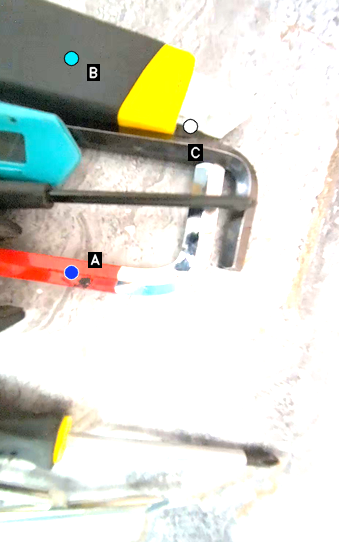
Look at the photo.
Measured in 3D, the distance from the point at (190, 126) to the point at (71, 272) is 2.7 inches.
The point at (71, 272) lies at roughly 3.3 inches from the camera.
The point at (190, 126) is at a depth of 3.7 inches.
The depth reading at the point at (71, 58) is 3.3 inches.
